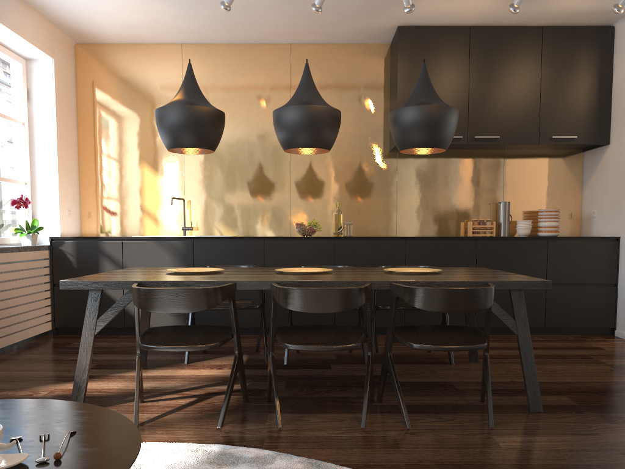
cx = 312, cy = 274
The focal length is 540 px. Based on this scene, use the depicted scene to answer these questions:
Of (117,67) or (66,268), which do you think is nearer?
(66,268)

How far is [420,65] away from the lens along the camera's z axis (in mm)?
4889

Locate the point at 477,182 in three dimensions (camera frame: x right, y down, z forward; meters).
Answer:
(1.66, -0.93, 5.44)

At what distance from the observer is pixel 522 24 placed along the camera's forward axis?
15.9 ft

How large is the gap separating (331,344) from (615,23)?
4298 millimetres

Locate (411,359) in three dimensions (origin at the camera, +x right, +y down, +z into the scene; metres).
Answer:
(0.72, 0.62, 3.93)

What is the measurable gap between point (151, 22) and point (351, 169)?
2.27 meters

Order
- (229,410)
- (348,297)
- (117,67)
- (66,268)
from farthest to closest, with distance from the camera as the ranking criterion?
(117,67) > (66,268) > (229,410) > (348,297)

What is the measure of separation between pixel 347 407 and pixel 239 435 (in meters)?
0.66

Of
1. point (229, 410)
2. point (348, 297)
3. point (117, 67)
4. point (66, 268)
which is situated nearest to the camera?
point (348, 297)

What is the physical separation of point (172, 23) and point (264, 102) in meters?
1.09

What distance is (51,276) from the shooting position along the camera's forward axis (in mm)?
4808

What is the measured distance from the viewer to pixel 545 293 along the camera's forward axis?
15.8ft

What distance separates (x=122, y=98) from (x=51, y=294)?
2052 millimetres

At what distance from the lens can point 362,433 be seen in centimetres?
249

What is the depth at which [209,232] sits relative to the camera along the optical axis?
5.48 metres

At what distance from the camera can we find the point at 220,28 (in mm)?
4943

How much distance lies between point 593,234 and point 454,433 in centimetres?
362

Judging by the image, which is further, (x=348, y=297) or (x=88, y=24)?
(x=88, y=24)

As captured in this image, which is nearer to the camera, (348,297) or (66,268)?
(348,297)

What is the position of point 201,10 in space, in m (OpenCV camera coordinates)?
(-0.94, -2.23, 4.54)

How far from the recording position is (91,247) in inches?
188

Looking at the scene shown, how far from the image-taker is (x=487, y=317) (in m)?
2.73
